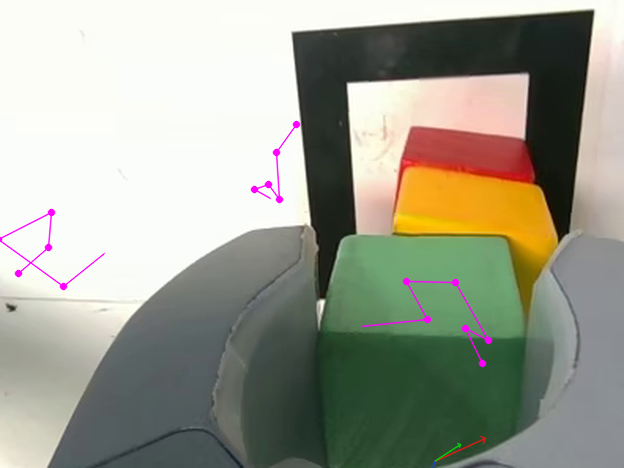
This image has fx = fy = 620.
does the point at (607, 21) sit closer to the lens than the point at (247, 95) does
yes

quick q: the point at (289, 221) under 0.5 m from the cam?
yes

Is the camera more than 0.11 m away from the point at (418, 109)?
yes

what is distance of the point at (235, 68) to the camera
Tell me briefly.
0.229 m, roughly.

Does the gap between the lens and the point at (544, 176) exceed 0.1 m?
yes

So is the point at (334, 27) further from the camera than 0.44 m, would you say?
no

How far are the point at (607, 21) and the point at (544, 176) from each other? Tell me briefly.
Around 0.053 m.

